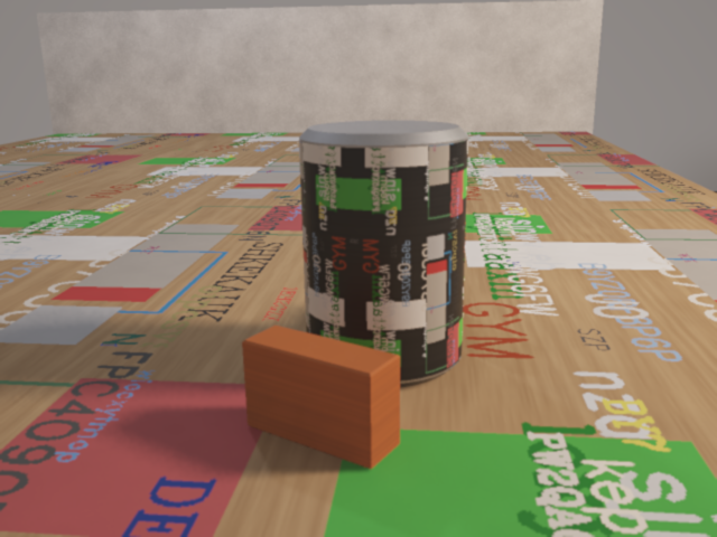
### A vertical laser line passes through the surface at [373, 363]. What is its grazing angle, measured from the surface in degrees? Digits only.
89

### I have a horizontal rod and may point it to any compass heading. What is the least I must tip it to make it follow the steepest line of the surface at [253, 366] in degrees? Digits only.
90

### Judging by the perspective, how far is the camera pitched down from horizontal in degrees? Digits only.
17

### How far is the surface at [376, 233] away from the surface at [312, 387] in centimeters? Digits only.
7

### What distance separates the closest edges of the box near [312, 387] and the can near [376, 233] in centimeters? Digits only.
3

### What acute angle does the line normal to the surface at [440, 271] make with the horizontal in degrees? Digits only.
0

